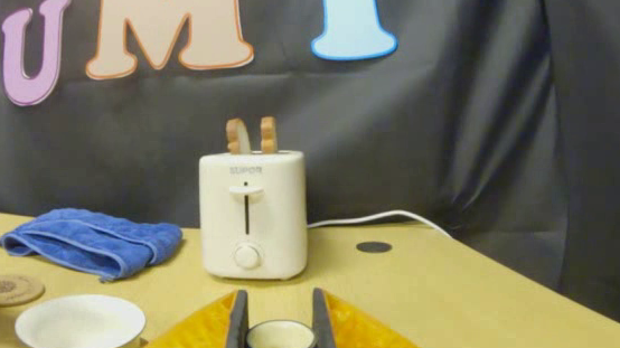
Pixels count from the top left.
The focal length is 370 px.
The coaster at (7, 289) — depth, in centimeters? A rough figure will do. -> 28 cm.
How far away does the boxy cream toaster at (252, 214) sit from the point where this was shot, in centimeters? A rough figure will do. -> 40 cm.
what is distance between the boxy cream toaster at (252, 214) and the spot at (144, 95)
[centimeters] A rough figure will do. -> 44 cm.
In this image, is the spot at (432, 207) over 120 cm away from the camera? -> No.
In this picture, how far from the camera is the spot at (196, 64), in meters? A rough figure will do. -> 0.66 m.
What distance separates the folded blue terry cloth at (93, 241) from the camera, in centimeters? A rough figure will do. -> 42 cm.
